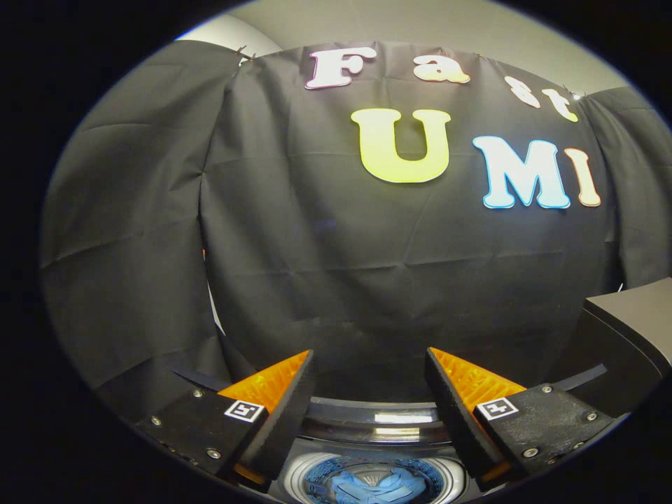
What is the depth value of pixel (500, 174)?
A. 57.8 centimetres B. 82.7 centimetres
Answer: A
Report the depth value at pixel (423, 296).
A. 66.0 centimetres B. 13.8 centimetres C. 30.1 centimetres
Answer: A
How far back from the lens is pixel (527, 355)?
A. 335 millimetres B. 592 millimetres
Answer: B
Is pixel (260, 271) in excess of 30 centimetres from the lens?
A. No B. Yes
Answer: B
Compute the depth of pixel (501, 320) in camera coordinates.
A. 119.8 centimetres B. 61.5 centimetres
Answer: B
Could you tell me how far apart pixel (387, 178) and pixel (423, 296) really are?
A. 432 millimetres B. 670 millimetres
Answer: A
